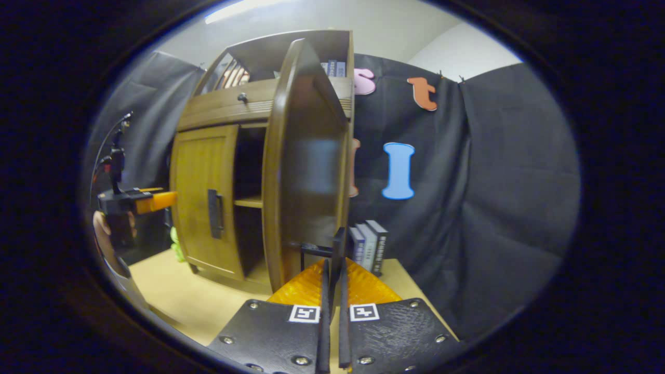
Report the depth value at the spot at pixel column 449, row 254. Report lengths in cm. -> 73.2
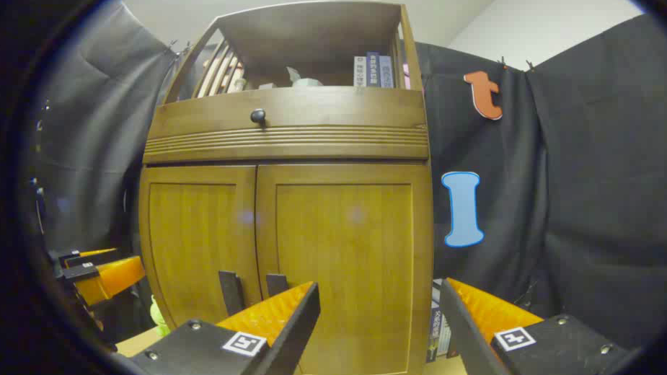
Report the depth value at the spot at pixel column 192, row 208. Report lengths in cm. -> 35.0
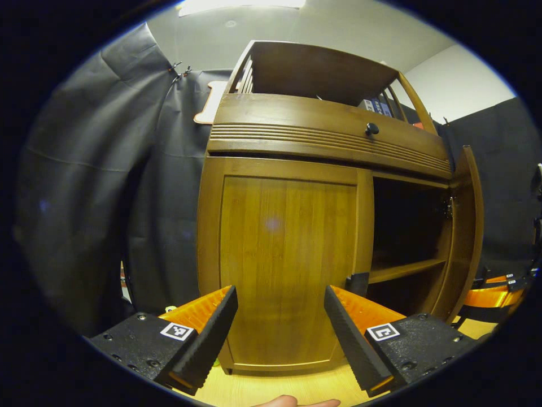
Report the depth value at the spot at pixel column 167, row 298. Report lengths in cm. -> 50.2
